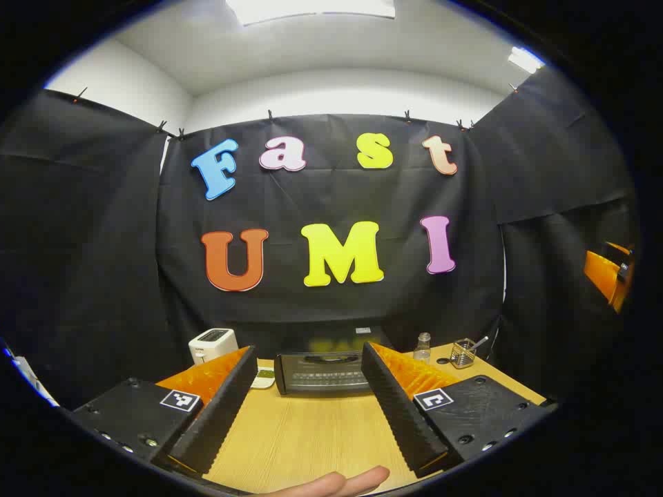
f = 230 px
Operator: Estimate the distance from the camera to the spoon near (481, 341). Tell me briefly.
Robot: Estimated at 53.2 cm.
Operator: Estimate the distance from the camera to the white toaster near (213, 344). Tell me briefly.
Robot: Estimated at 57.6 cm.
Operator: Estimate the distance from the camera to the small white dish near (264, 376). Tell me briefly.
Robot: Estimated at 60.3 cm.
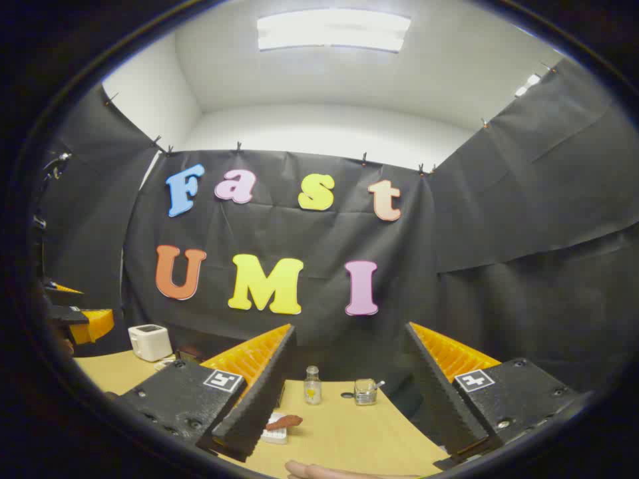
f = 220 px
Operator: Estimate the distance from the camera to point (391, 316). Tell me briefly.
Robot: Estimated at 96.3 cm.
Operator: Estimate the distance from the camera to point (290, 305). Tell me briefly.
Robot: Estimated at 97.4 cm.
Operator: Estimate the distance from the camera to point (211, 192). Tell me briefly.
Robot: Estimated at 112.7 cm.
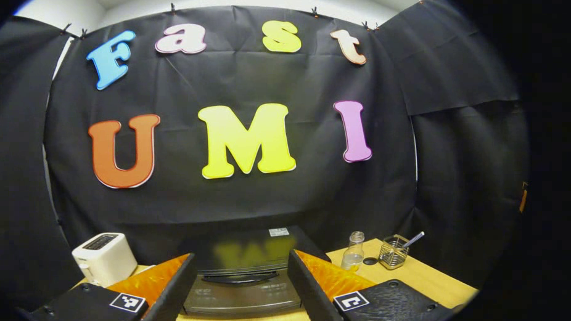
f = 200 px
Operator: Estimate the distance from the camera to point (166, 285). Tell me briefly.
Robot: Estimated at 7.2 cm.
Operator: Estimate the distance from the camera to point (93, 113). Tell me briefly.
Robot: Estimated at 45.2 cm.
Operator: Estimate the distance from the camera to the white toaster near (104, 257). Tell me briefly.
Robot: Estimated at 27.3 cm.
